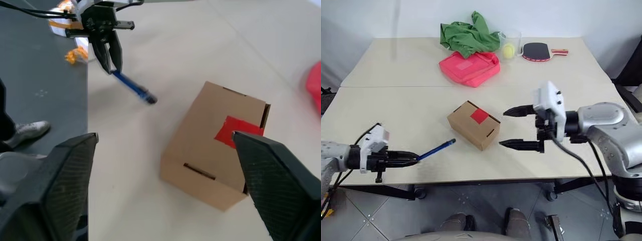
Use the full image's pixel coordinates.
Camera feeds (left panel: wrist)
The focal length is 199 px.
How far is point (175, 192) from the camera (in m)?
0.249
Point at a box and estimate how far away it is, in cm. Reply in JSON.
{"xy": [215, 145], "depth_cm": 22.7}
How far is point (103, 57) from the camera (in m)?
0.318
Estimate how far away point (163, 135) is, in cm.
30.5
